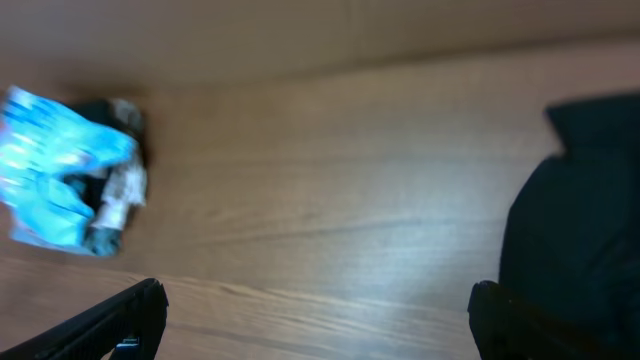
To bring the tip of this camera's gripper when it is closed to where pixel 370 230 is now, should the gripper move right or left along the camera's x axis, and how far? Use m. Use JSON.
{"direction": "right", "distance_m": 0.079}

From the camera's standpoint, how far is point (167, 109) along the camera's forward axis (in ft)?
2.204

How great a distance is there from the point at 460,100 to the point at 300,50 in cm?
26.0

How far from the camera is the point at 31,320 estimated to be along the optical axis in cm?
63.8

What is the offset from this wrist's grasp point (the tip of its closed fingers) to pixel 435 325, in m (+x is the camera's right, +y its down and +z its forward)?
(0.156, 0.158, 0.329)

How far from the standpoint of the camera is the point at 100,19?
45.6cm

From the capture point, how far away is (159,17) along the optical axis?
44.5 cm

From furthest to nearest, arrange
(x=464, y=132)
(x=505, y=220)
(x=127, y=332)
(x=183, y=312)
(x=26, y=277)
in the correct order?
1. (x=26, y=277)
2. (x=183, y=312)
3. (x=464, y=132)
4. (x=505, y=220)
5. (x=127, y=332)

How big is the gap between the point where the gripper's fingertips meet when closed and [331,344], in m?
0.414

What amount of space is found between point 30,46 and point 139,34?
8.47 inches

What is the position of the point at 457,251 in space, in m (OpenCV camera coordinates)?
(0.190, 0.099, 0.438)

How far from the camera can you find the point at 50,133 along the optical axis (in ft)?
1.867

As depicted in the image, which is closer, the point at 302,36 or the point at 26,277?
the point at 302,36

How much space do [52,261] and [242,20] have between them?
627 millimetres

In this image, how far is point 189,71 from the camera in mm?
600

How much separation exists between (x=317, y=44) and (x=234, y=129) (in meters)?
0.220

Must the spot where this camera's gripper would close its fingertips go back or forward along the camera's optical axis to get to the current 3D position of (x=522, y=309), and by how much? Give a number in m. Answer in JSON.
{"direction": "back", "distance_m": 0.022}

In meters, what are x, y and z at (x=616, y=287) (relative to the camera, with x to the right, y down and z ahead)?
(0.346, 0.126, 0.372)

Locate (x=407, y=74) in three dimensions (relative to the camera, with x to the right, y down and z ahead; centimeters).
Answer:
(14.7, -16.9, 52.6)

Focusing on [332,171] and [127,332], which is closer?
[127,332]

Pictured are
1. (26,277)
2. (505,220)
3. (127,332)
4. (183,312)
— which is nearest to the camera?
(127,332)

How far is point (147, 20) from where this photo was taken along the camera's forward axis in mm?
454

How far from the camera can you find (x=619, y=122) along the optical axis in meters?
0.410

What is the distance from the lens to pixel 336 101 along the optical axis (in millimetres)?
554

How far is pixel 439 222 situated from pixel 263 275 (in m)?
0.279

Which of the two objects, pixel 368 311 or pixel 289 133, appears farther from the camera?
pixel 289 133

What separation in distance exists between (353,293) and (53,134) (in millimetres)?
580
